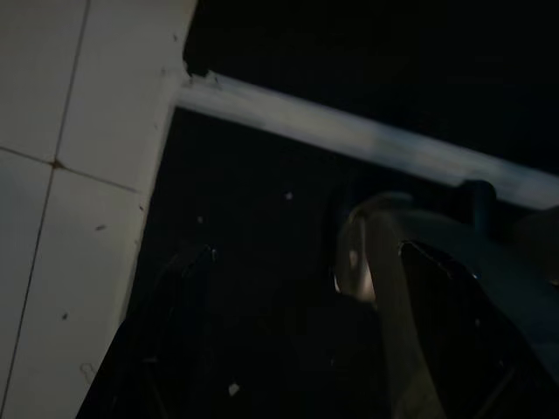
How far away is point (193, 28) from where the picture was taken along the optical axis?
1.818 ft

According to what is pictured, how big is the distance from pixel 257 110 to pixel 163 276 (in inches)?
20.08

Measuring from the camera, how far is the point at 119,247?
61.1 centimetres

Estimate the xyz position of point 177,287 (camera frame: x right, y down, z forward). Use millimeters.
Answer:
(-23, 18, 79)

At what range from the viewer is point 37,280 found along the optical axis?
25.34 inches

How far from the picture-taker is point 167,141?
0.58 metres

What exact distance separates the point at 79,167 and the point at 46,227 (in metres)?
0.13

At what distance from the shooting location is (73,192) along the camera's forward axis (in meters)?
0.61

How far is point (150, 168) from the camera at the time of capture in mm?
588

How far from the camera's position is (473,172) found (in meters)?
0.56

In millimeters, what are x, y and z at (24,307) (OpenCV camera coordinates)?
(-478, 184, 656)

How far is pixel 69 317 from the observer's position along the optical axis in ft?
2.11

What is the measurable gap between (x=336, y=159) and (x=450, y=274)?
49.2 cm

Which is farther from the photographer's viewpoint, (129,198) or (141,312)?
(129,198)

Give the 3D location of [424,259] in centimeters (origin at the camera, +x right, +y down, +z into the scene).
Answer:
(3.9, 1.4, 9.8)

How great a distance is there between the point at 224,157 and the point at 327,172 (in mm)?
168

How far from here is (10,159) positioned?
621mm

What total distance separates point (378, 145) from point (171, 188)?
1.130 feet

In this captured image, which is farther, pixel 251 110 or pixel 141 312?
pixel 251 110

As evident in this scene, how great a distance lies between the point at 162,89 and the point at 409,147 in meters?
0.41

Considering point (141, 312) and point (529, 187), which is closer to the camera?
point (141, 312)
